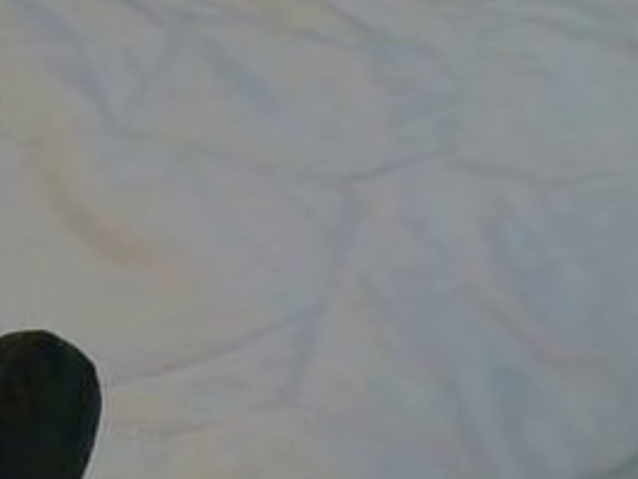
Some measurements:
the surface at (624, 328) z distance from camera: 301 mm
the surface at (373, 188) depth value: 336 mm
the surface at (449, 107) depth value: 362 mm
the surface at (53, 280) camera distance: 312 mm
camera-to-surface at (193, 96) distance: 372 mm
